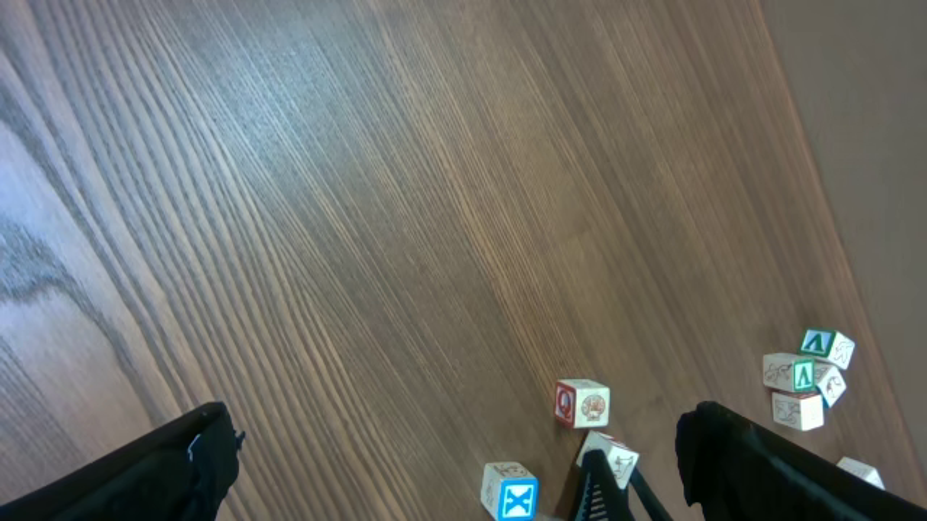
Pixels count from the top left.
Query: Scanning this photo from bottom to top, which do you reach first, the horse cube @ [587, 392] or the blue-faced cube @ [510, 486]?
Result: The blue-faced cube.
Query: If the robot turns its camera a little to the left, does the pale cube @ [623, 456] move toward the middle of the view?
Result: No.
